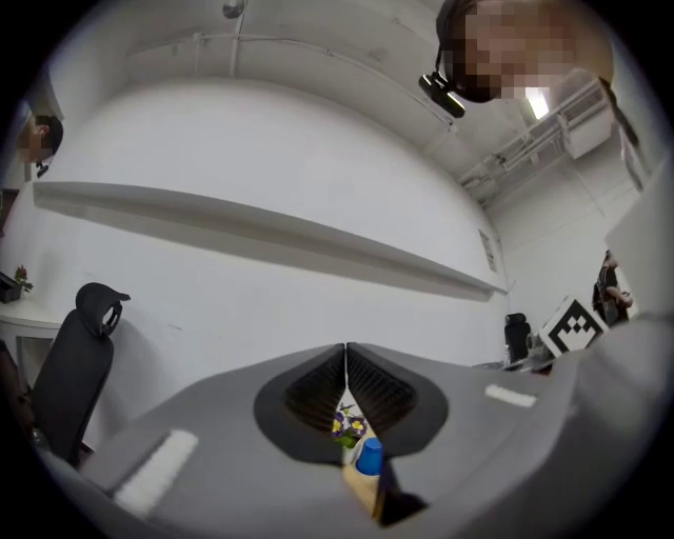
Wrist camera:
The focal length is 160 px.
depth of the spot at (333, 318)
~70.1 cm.

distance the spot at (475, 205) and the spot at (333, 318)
~272.2 cm.

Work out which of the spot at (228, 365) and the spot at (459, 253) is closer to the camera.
The spot at (228, 365).

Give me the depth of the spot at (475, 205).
~190.1 cm.

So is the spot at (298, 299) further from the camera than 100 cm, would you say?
No.

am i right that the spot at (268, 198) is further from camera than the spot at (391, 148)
No.

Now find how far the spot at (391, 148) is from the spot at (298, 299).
~148.5 cm.

